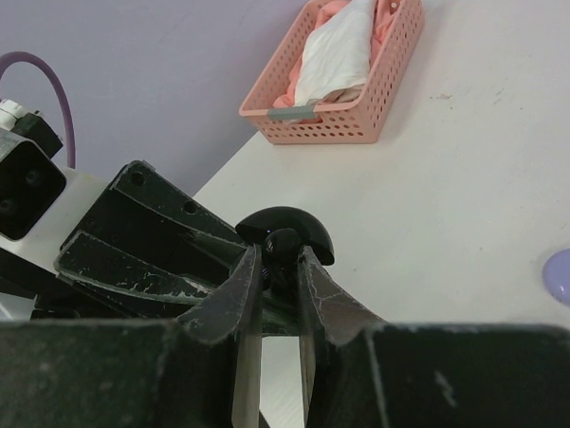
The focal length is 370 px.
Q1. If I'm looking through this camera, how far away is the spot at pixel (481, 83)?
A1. Around 47 cm.

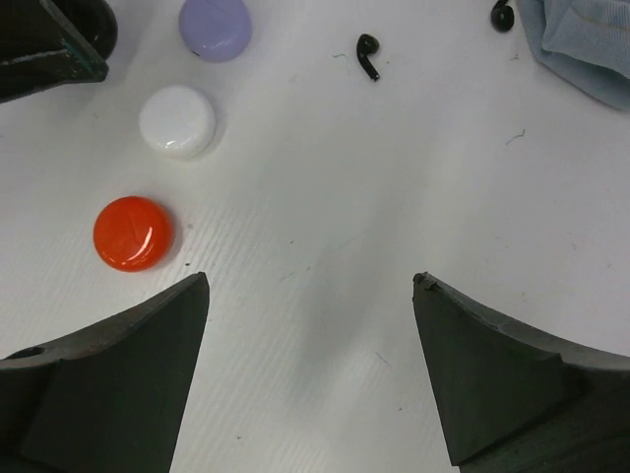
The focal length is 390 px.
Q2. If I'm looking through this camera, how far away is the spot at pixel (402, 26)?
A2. Around 27 cm.

